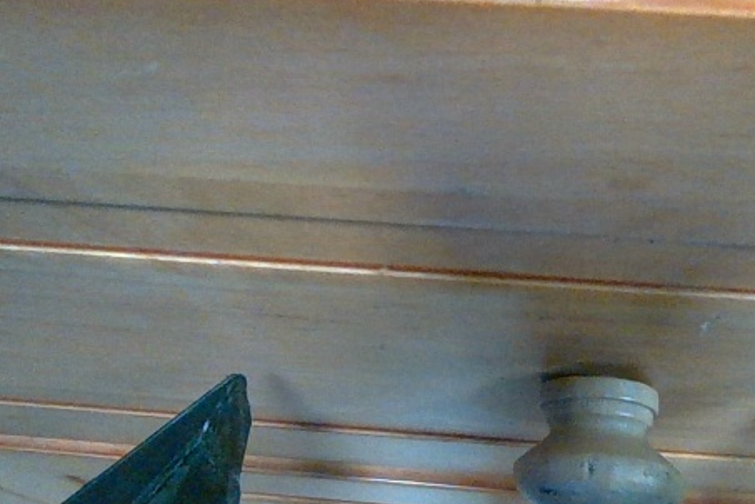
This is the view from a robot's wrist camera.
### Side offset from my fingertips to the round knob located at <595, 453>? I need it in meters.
right 0.012 m

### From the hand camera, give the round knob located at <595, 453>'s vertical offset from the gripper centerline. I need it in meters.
down 0.002 m

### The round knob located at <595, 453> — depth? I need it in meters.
around 0.092 m

